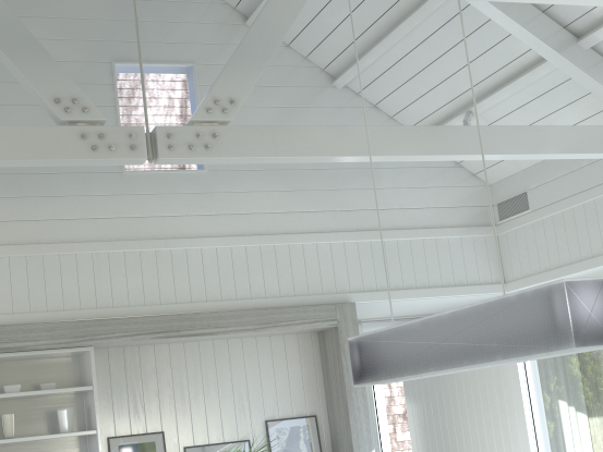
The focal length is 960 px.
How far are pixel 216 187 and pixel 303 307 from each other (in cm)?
129

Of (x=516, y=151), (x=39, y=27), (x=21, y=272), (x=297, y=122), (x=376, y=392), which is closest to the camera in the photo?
(x=516, y=151)

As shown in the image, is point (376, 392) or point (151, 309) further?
point (376, 392)

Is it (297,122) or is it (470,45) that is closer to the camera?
(470,45)

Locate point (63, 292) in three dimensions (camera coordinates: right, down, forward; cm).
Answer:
(-193, 54, 765)

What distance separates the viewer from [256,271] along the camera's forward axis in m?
8.37

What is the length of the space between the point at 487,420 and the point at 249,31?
5.16m

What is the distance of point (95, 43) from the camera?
27.1 ft

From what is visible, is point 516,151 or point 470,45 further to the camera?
point 470,45

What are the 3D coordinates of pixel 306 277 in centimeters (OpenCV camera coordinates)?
(4, 46, 855)

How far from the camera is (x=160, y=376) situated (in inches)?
322

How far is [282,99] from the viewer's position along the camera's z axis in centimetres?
886

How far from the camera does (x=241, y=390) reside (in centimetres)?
843

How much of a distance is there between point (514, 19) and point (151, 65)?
3123mm

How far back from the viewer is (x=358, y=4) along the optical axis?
26.5 feet

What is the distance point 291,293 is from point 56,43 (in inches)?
117

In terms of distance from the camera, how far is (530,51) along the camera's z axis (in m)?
7.68

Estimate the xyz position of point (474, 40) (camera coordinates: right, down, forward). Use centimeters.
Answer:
(135, -145, 785)

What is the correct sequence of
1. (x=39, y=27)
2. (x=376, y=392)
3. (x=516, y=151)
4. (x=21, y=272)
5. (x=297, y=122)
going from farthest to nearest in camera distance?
(x=376, y=392) > (x=297, y=122) > (x=39, y=27) > (x=21, y=272) > (x=516, y=151)

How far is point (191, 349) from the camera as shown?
8.33 meters

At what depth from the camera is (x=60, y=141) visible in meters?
5.56

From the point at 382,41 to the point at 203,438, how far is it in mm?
3692

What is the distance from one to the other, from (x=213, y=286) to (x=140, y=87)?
15.3 ft
